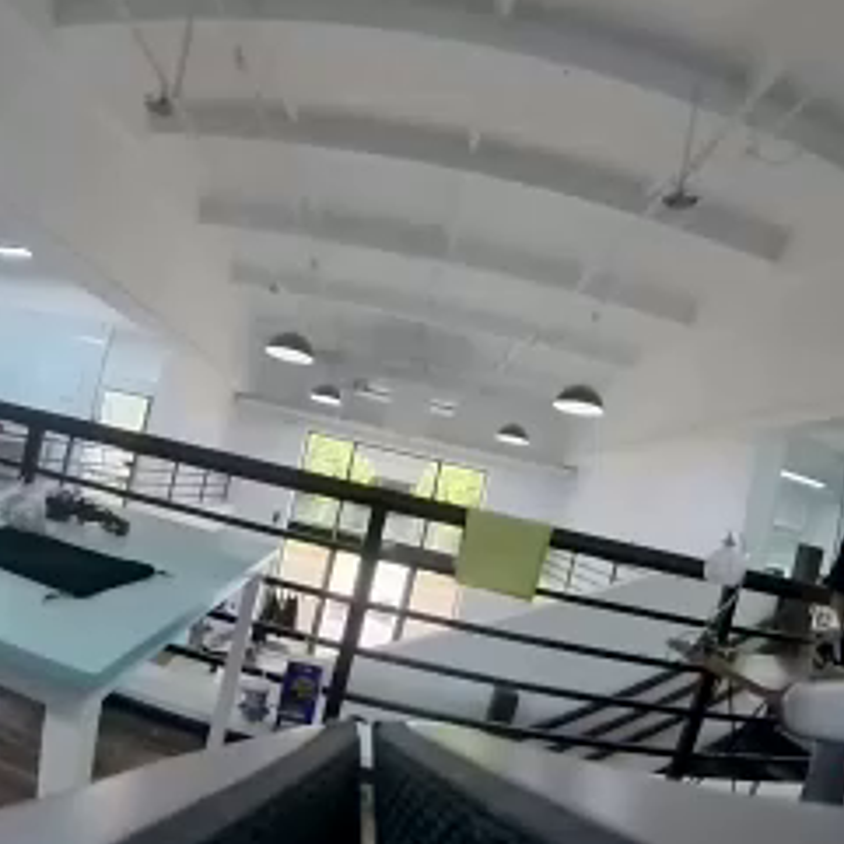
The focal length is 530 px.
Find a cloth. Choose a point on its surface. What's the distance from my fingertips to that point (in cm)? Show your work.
Where the fingertips would meet: pixel (392, 714), depth ≈ 11.0 cm
Cloth: pixel (506, 548), depth ≈ 175.0 cm
Forward = object depth − fingertip depth = 175.0 − 11.0 = 164.0 cm
Right of the fingertips ≈ 50.3 cm
Down from the fingertips ≈ 20.6 cm
Straight-line distance = √(forward² + right² + down²) = √(164.0² + 50.3² + 20.6²) = 172.8 cm
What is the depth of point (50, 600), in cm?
68.2
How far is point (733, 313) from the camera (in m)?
4.673
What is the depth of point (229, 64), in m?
3.212
